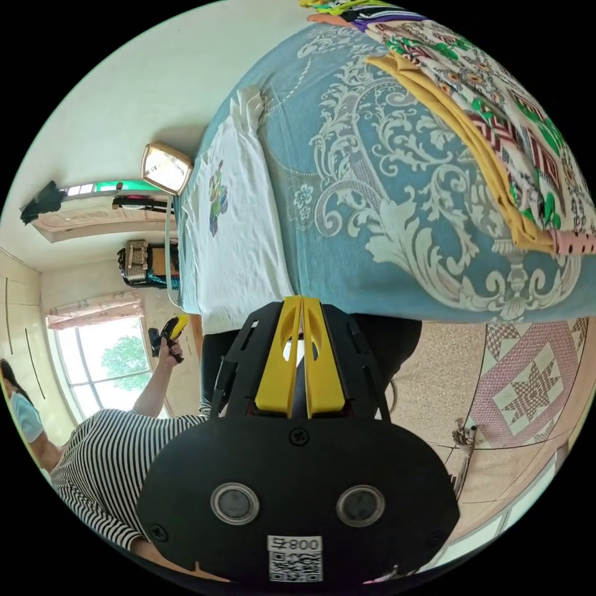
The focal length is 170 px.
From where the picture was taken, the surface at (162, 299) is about 2.596 m away.
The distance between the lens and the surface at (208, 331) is 0.562 m.
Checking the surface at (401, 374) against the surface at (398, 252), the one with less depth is the surface at (398, 252).
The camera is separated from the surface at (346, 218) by 0.185 m.
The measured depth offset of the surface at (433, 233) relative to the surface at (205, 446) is 0.084 m.
